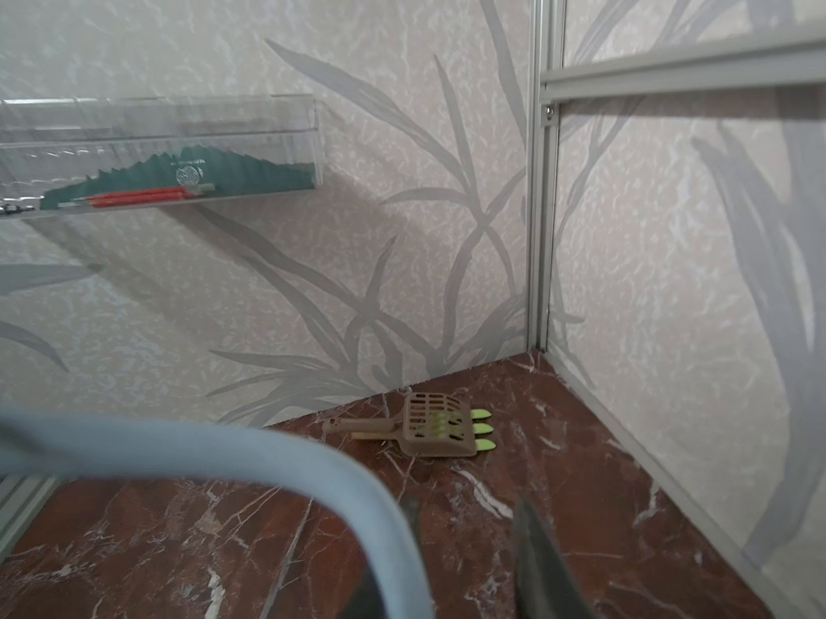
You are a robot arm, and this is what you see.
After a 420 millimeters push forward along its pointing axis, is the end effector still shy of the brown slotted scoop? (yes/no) no
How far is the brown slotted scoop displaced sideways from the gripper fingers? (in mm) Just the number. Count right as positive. -44
